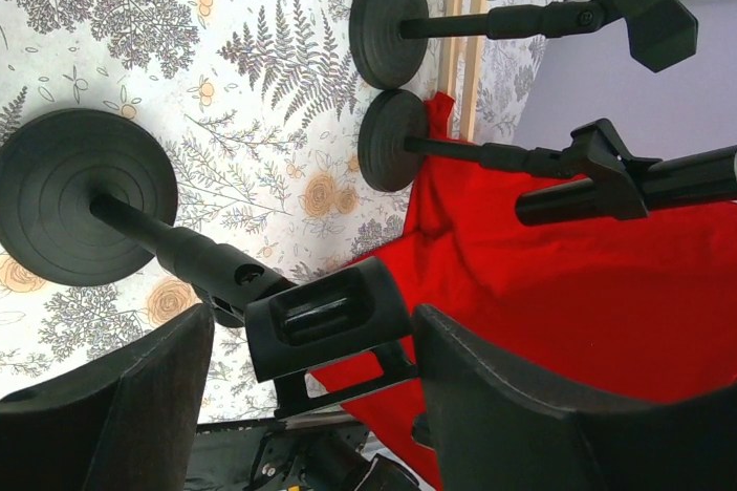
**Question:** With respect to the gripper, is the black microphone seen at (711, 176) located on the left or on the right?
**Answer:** right

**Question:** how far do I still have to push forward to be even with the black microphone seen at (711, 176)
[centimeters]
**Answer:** 14.1 centimeters

